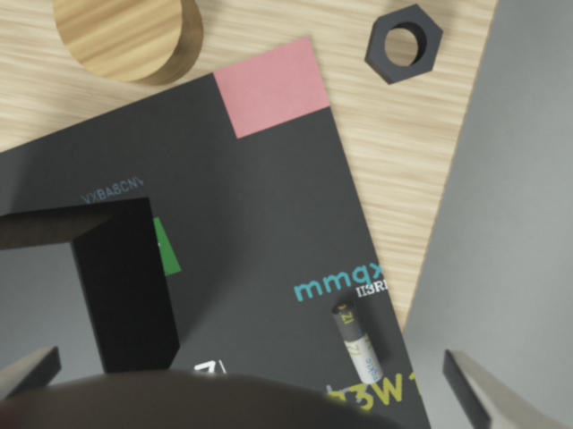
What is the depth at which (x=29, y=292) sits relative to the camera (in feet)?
0.539

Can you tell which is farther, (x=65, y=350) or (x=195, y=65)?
(x=195, y=65)

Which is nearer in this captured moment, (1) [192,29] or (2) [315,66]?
(1) [192,29]

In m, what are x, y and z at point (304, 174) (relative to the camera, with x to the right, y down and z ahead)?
(0.010, -0.022, 0.233)

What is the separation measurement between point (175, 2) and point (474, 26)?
0.487 ft

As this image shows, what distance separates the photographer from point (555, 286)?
3.476 feet

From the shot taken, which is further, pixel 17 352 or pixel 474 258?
pixel 474 258

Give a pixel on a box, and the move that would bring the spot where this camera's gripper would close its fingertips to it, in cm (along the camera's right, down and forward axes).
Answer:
(86, 290), offset (-7.1, -0.5, 6.5)

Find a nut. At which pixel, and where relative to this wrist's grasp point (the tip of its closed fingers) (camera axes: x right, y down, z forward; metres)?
[422, 35], offset (0.076, -0.123, 0.105)

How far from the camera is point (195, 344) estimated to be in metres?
0.262

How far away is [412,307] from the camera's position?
1088mm

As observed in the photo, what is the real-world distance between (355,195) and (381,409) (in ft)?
0.470

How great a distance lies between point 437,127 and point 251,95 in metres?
0.103

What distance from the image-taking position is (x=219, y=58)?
222 mm

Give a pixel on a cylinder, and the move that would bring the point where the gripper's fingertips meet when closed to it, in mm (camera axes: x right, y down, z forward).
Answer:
(132, 37), offset (-59, -112, 83)

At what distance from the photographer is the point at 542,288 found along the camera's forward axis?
1.062 m

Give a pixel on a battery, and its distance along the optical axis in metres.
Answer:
(357,341), 0.241 metres

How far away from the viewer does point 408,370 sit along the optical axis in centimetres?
26.1

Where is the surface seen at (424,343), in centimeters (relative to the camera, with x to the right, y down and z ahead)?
(37.0, 34.6, 111.2)

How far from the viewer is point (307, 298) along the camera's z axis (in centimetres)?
25.1

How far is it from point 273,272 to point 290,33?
13.3 centimetres
